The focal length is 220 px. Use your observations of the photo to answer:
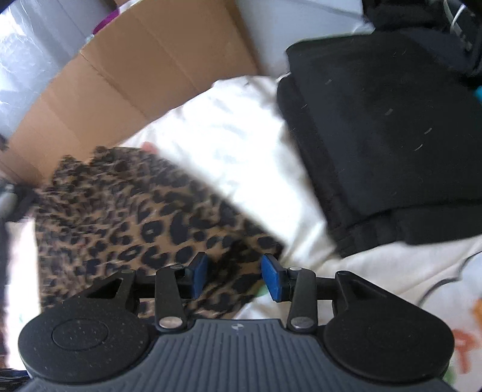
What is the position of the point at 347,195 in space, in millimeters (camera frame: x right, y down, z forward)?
(81, -6, 155)

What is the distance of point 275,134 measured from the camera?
0.692 ft

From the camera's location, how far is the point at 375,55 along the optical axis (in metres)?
0.186

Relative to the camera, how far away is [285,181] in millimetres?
185

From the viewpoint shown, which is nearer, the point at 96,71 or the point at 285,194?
the point at 285,194

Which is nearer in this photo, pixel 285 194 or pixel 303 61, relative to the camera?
pixel 285 194

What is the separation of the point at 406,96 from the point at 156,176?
291 mm

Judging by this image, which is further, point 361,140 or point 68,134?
point 68,134

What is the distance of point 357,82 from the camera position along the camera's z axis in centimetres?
18.0

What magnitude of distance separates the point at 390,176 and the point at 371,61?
0.159 metres

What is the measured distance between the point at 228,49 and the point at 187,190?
226mm

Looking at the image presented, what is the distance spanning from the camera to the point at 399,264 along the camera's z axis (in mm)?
127

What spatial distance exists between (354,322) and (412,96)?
21.2 centimetres

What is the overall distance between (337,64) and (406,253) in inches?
8.28

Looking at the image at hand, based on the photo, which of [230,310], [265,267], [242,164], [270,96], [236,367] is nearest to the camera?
[236,367]

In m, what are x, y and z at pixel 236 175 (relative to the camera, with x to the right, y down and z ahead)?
(-0.003, -0.028, 0.215)

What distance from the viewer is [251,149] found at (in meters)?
0.219

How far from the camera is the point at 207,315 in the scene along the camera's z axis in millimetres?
153

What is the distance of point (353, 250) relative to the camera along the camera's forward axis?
5.80 inches

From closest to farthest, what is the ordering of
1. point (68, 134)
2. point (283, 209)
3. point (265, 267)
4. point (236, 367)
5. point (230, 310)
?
1. point (236, 367)
2. point (265, 267)
3. point (230, 310)
4. point (283, 209)
5. point (68, 134)

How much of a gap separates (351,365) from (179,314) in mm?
50

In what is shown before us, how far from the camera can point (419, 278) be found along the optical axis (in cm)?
11.7

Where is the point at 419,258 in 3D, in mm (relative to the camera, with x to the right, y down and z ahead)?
(134, 40, 121)
